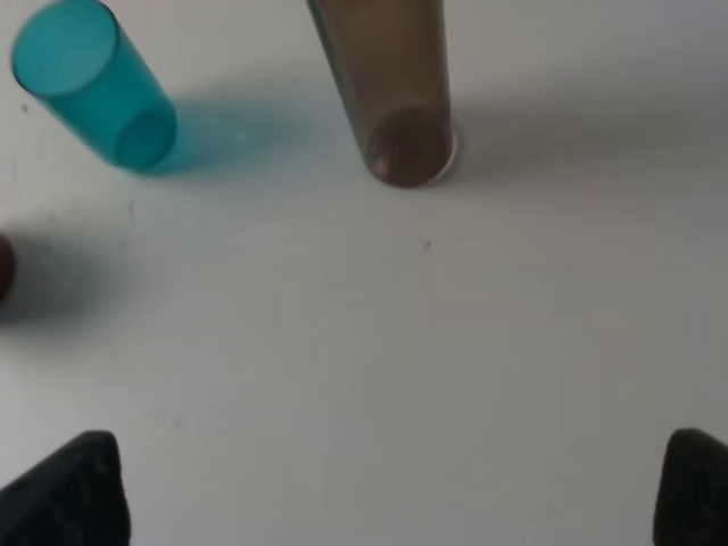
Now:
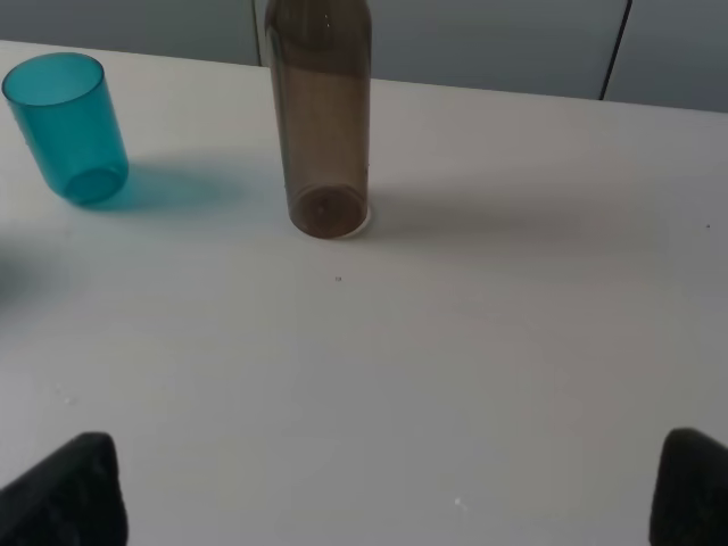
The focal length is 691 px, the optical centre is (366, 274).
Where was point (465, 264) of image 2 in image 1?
[576, 204]
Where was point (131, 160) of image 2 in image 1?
[176, 101]
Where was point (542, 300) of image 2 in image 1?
[672, 247]
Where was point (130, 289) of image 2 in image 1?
[207, 277]
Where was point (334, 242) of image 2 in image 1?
[419, 191]
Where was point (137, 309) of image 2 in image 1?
[218, 302]
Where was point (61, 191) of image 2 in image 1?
[113, 158]
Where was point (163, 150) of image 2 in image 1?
[209, 80]
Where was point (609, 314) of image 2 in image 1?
out of view
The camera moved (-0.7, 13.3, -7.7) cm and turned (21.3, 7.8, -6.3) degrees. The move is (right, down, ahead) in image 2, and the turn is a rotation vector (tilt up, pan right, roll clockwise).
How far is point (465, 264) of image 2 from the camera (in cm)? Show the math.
In image 1: (576, 204)
Lens distortion: small
Without the rotation = (576, 204) rotated by (-21.3, -7.8, 6.3) degrees = (474, 483)
Disparity in y = 483 - 264 = 219 px
Pixels from centre = 483 - 274 = 209 px
Depth = (focal length × move down - pixels from centre × move ahead) / disparity = (691 × 13.3 - 209 × (-7.7)) / 219 = (9190.3 - (-1609.3)) / 219 = 10799.6 / 219 = 49.3 cm
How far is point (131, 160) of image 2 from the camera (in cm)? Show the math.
In image 1: (176, 101)
Lens distortion: small
Without the rotation = (176, 101) rotated by (-21.3, -7.8, 6.3) degrees = (83, 334)
Disparity in y = 334 - 160 = 174 px
Pixels from centre = 334 - 274 = 60 px
Depth = (focal length × move down - pixels from centre × move ahead) / disparity = (691 × 13.3 - 60 × (-7.7)) / 174 = (9190.3 - (-462)) / 174 = 9652.3 / 174 = 55.5 cm
